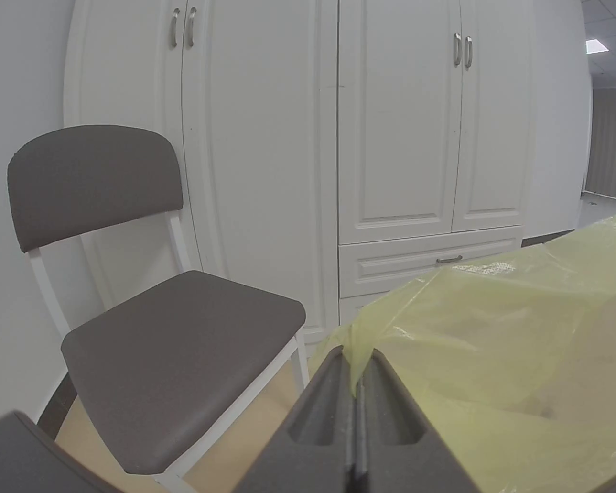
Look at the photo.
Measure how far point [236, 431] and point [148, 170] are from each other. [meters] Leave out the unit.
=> 0.721
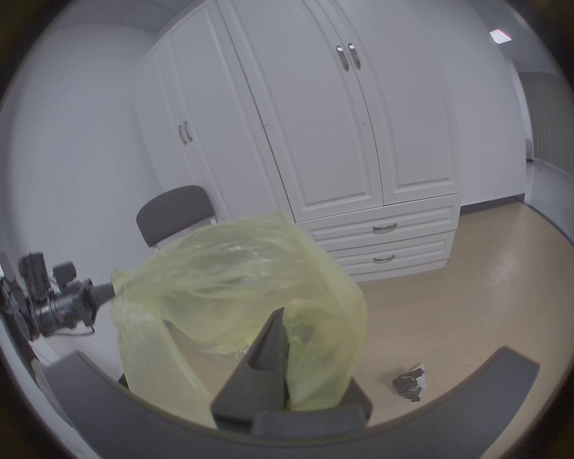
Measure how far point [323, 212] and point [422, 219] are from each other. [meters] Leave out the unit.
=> 0.457
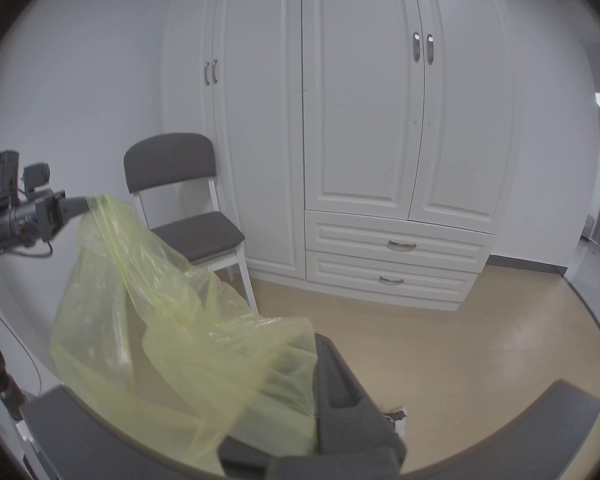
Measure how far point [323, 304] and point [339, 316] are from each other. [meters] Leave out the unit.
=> 0.107
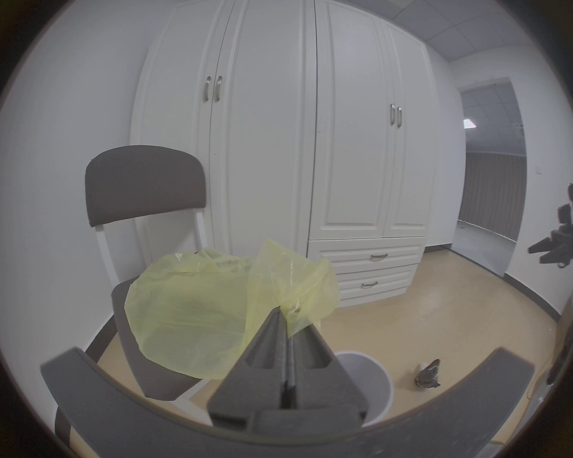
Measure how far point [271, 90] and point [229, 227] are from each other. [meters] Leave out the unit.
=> 0.561
